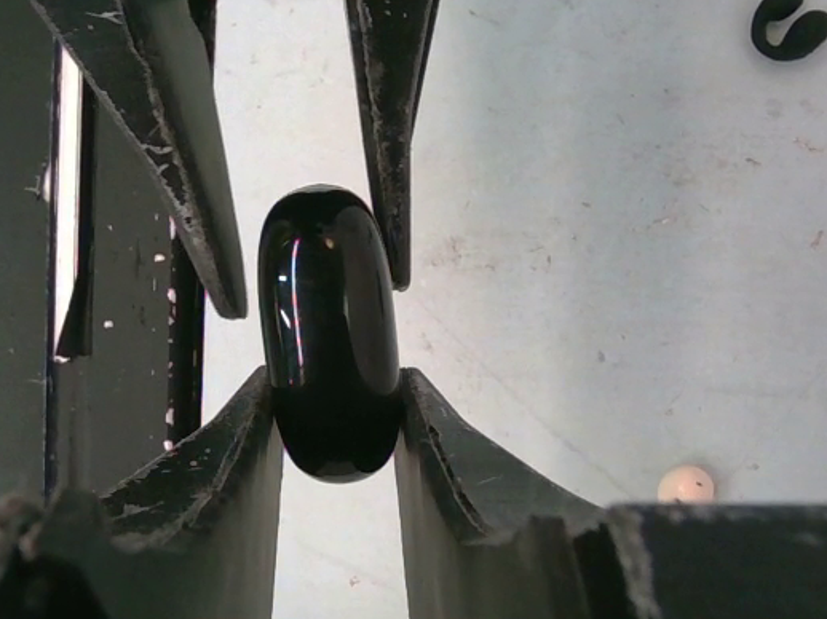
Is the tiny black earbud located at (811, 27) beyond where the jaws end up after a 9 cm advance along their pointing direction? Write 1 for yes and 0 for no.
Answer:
1
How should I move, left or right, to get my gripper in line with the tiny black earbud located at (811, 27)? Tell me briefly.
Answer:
right
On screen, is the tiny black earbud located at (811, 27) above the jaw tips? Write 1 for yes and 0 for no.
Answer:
1
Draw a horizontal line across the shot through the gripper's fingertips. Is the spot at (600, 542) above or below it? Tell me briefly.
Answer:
In the shot, the spot at (600, 542) is below the gripper's fingertips.
